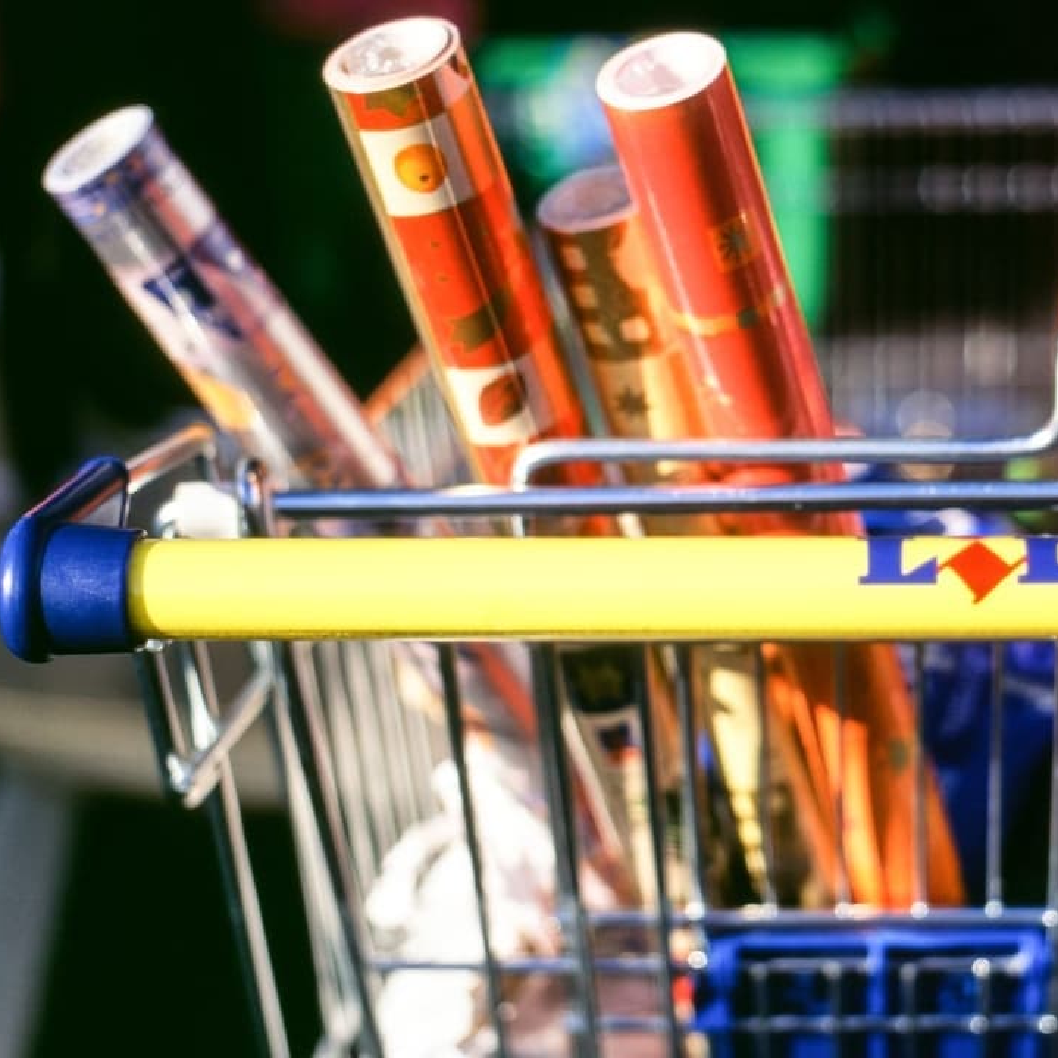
Measured across, the grocery item in cart at [772, 401] comes to 1.5 in.
The picture puts the blue plastic handle grip at [68, 570] at a depth of 28.5 in.
Judging from the image, the rolled paper end at [390, 55] is about 1.7 in long.
The lidl logo at [1026, 563] lies at a distance from the grocery item in cart at [772, 401] of about 4.8 in.
In this image, the depth of the grocery item in cart at [772, 401] is roughly 32.1 in.
